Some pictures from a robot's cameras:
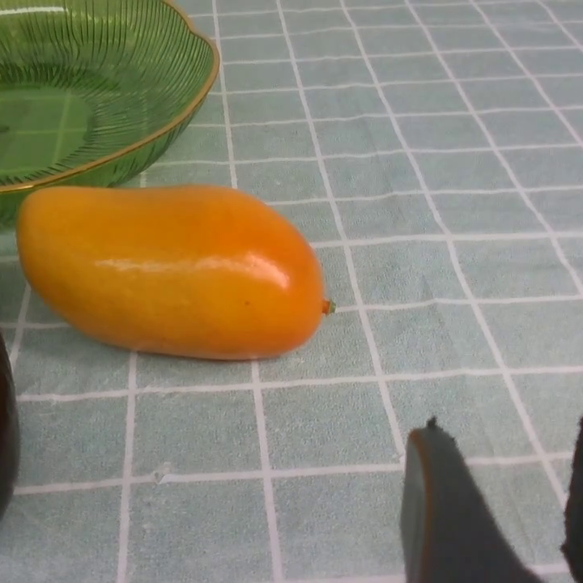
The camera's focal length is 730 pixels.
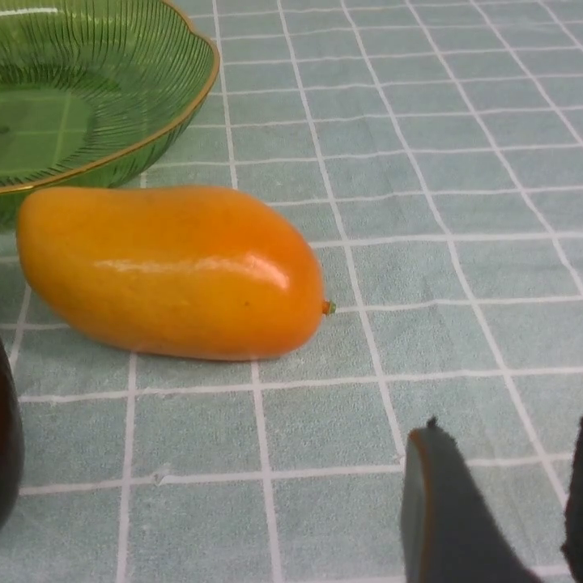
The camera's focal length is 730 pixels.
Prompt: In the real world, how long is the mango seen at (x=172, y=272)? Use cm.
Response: about 11.0 cm

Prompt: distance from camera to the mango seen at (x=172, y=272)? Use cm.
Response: about 25.3 cm

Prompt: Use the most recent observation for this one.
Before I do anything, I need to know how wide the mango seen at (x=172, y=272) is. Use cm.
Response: about 6.3 cm

